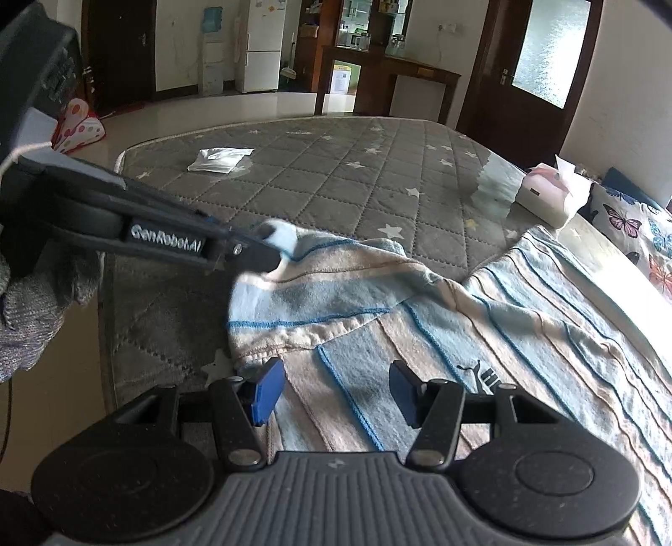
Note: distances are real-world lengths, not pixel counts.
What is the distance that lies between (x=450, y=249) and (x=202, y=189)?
0.257m

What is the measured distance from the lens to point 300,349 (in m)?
0.173

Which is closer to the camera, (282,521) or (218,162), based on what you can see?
(282,521)

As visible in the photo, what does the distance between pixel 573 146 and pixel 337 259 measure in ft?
6.633

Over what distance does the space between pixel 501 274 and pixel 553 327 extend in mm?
68

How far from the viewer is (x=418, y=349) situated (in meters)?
0.184

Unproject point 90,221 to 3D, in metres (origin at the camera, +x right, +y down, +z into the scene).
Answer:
(-0.085, -0.024, 0.082)

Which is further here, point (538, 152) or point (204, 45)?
point (204, 45)

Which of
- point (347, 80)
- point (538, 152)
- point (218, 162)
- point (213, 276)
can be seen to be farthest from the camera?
point (347, 80)

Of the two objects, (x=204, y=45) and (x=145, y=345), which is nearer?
(x=145, y=345)

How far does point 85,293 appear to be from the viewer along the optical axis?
0.331 feet

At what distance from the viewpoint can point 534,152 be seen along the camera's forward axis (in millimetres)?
1669

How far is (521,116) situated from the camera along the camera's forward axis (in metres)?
1.671

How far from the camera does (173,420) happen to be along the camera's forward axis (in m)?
0.066

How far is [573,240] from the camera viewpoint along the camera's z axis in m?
0.353

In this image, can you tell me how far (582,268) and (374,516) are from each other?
38.9 centimetres

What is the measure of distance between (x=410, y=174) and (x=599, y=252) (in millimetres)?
325

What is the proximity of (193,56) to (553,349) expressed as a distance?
4363mm

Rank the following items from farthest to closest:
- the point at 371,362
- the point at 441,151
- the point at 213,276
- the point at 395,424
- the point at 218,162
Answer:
the point at 441,151, the point at 218,162, the point at 213,276, the point at 371,362, the point at 395,424

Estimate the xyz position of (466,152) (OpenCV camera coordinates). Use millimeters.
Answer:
(249, -265, 516)

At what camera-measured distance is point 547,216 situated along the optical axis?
0.359 meters

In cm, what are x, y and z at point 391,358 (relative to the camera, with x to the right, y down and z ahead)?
(3.3, 3.9, 17.9)

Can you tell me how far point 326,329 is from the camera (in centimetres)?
18.3
